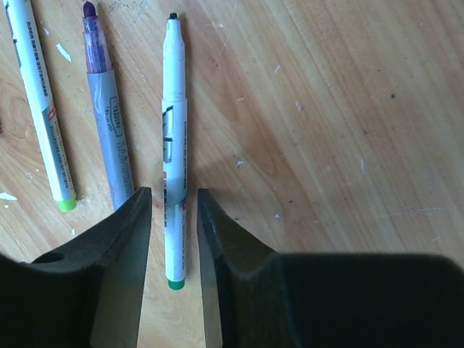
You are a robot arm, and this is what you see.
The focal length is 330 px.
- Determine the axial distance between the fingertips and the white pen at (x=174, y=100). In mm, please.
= 16
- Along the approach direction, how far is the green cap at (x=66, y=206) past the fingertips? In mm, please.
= 7
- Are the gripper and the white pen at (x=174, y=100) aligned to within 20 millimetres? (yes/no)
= No
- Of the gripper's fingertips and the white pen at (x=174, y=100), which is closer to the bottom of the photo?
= The gripper's fingertips
